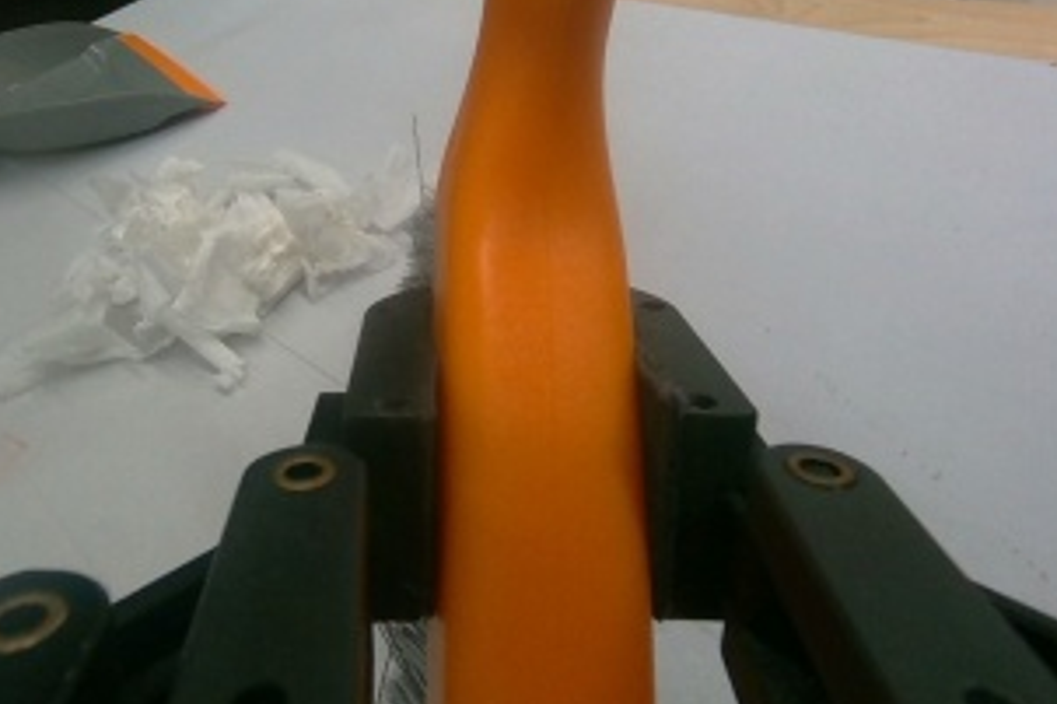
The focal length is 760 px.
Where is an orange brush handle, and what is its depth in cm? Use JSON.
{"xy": [544, 663], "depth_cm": 7.1}
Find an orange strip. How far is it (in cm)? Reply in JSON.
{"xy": [166, 68], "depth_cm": 44.7}
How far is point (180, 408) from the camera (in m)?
0.267
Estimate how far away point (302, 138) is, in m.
0.395
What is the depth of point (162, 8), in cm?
58.3
